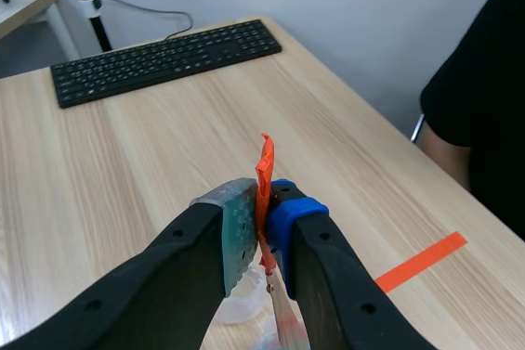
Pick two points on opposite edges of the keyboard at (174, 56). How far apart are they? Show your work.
Actual size ≈ 41.9 cm
Opposite edges: (55, 88), (270, 32)
Size in pixels = √((270 − 55)² + (88 − 32)²) = 222 px
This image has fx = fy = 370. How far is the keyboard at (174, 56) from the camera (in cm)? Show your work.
Depth = focal length × actual size ÷ size in pixels = 370 × 41.9 ÷ 222 = 69.8 cm
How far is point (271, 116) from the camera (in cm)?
61.9
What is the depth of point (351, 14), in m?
0.804
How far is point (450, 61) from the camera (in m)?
0.564
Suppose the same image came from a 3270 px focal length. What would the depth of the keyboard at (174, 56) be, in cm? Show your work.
Depth = focal length × actual size ÷ size in pixels = 3270 × 41.9 ÷ 222 = 617.2 cm
